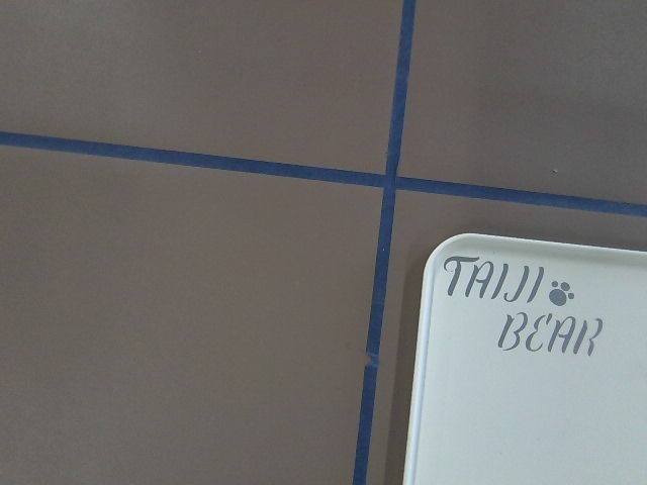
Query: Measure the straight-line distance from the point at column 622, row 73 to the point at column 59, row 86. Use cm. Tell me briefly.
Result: Roughly 44 centimetres in a straight line.
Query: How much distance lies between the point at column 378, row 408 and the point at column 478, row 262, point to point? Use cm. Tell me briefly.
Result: I'd say 14 centimetres.
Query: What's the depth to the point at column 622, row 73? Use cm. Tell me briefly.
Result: Around 37 centimetres.
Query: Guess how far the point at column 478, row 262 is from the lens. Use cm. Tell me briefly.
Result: It's roughly 36 centimetres from the lens.
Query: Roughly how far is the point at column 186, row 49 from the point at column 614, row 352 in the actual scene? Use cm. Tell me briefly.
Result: About 40 centimetres.
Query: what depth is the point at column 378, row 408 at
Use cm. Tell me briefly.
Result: Somewhere near 36 centimetres.
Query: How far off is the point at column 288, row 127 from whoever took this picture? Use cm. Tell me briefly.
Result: Approximately 36 centimetres.
